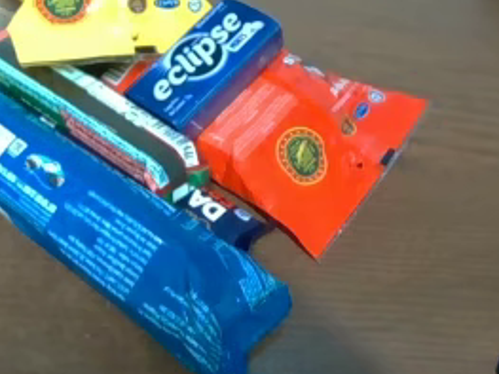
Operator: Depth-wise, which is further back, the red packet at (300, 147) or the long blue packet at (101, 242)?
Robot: The red packet
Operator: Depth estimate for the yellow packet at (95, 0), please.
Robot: Around 0.309 m
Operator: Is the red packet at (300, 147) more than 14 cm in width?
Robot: No
